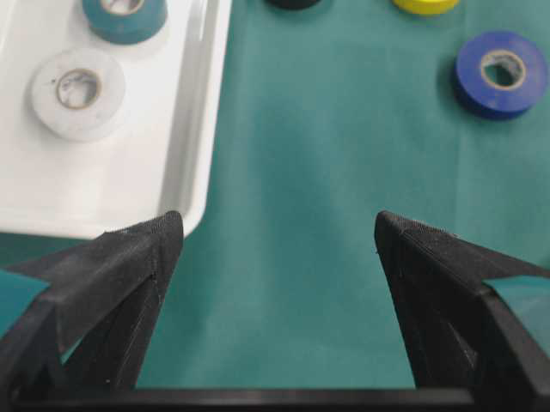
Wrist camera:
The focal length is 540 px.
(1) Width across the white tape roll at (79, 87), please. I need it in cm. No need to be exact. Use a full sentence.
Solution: The real width of the white tape roll at (79, 87) is roughly 7cm.
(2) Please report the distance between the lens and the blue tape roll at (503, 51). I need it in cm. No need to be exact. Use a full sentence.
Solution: The estimated depth of the blue tape roll at (503, 51) from the camera is 46cm.
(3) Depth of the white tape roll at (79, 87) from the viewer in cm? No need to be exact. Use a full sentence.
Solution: Seen from the camera, the white tape roll at (79, 87) lies at a depth of 45cm.
